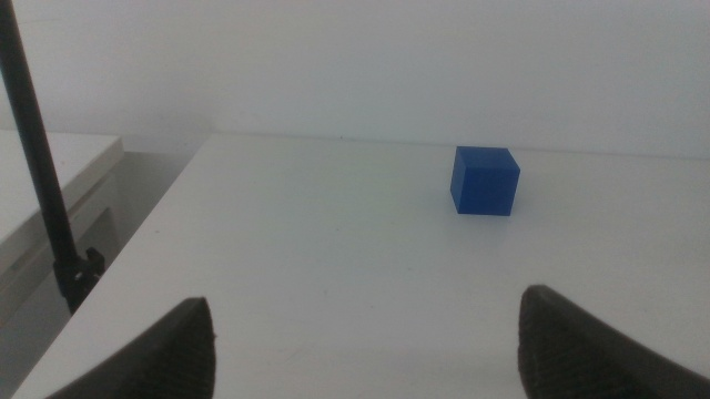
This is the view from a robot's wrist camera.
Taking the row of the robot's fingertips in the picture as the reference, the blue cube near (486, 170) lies above it.
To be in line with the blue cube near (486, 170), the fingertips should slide 11.7cm to the right.
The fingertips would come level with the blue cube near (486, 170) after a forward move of 33.7cm.
